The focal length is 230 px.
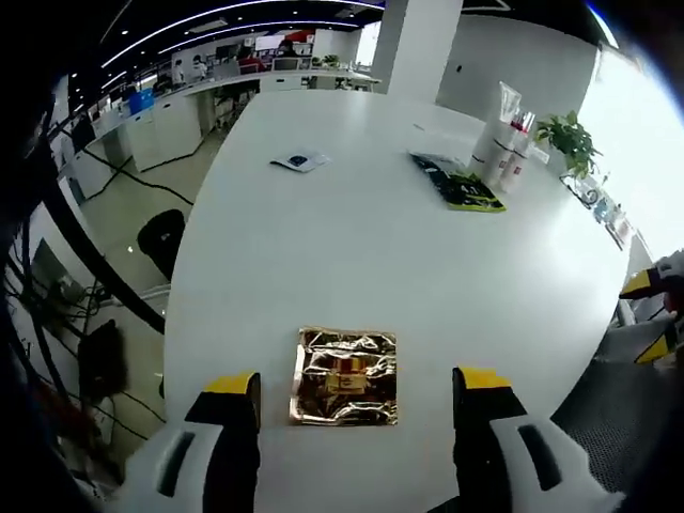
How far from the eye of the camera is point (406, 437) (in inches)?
4.05

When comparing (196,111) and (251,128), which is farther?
(196,111)

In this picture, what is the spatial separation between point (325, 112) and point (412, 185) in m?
0.358

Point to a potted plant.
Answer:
(566, 139)

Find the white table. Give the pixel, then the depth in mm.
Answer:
(353,246), 186 mm

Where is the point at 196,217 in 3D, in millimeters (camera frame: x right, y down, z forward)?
(-159, -53, 184)

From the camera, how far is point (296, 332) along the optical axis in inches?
5.33

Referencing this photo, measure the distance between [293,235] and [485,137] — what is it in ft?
1.099

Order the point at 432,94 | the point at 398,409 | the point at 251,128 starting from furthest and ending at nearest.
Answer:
the point at 432,94
the point at 251,128
the point at 398,409

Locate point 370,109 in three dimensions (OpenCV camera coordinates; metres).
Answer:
(0.049, -0.455, 0.521)

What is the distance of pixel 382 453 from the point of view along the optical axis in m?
0.096

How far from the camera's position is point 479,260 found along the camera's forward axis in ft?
0.656

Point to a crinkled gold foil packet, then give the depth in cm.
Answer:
[344,376], 11.6 cm

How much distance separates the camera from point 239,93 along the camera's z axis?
2278 mm

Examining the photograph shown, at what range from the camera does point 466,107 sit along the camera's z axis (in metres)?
2.284

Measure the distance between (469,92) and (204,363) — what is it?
3.689 metres

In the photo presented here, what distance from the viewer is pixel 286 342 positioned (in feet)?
0.428

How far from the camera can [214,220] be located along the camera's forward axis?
18.4cm

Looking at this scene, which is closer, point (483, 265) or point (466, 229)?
point (483, 265)

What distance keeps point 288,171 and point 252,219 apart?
95mm
